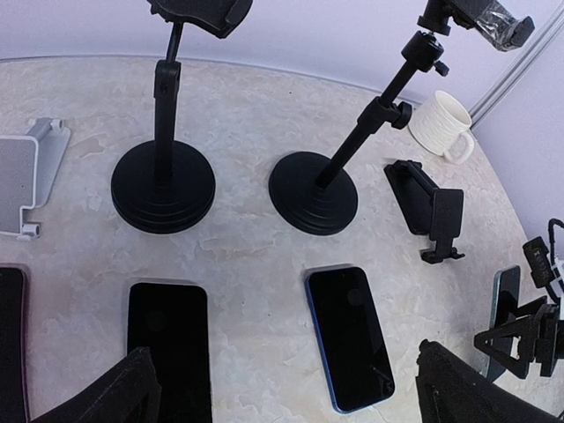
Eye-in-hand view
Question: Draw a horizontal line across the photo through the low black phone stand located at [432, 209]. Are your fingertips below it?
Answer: Yes.

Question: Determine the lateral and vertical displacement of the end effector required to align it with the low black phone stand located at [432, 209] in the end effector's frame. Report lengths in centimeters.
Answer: Right by 19.0 centimeters, then down by 7.1 centimeters.

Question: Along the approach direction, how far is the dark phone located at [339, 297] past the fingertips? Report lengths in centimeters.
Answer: 17.4 centimeters.

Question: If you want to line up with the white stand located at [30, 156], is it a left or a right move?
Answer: Left.

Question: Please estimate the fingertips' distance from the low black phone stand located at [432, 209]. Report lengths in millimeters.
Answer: 335 millimeters.

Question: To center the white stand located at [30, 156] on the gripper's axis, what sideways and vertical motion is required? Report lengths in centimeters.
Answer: Left by 23.3 centimeters, then up by 3.7 centimeters.

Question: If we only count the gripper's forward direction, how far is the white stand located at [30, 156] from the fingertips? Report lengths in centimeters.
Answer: 15.8 centimeters.

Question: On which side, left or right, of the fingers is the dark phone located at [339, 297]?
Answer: Right.

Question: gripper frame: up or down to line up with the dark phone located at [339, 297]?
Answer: Down.

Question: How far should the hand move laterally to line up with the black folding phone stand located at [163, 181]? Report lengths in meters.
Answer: Left by 0.120 meters.

